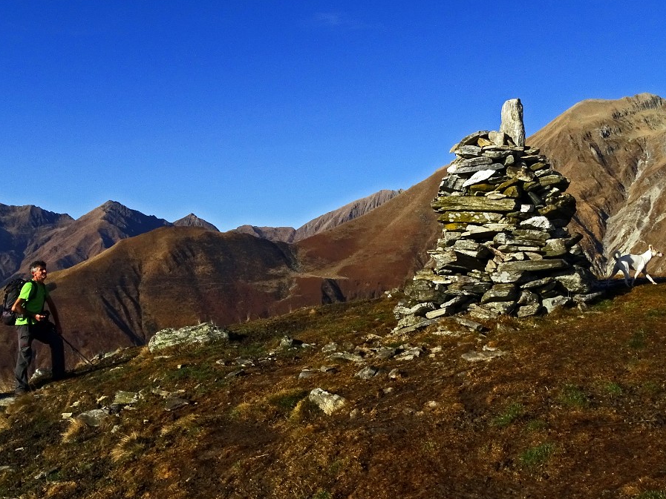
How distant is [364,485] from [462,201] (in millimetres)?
10833

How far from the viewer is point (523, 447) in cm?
895

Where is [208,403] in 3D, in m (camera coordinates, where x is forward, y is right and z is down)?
(13.96, -2.92, 3.61)

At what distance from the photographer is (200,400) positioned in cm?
1434

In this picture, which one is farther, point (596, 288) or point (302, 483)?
point (596, 288)

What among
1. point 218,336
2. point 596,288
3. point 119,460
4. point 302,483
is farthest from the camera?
point 218,336

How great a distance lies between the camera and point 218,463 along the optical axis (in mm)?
10606

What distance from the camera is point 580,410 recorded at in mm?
9713

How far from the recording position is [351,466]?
9276 mm

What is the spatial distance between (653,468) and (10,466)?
12330mm

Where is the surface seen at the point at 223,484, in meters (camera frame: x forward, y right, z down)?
(9.77, -1.78, 3.82)

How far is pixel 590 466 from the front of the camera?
8.12m

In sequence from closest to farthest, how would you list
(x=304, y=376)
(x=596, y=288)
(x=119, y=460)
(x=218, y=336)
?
(x=119, y=460) < (x=304, y=376) < (x=596, y=288) < (x=218, y=336)

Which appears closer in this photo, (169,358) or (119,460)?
(119,460)

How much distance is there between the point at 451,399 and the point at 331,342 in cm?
676

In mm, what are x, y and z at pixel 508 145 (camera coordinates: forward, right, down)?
(18436, 5514, -3260)

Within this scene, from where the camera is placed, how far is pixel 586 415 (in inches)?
374

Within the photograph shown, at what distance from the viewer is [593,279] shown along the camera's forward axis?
1728 cm

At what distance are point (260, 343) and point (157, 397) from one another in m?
4.66

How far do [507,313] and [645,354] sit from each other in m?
4.39

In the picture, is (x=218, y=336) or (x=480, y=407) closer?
(x=480, y=407)

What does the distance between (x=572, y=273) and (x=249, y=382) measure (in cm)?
928

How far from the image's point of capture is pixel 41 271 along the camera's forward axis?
57.8 feet
